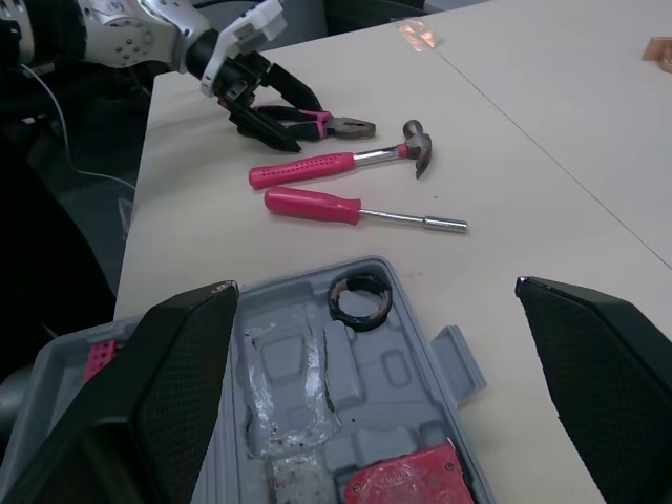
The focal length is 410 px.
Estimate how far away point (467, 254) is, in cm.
32.9
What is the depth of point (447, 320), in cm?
28.8
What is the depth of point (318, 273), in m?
0.301
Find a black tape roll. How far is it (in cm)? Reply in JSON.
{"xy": [368, 282], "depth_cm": 29.5}
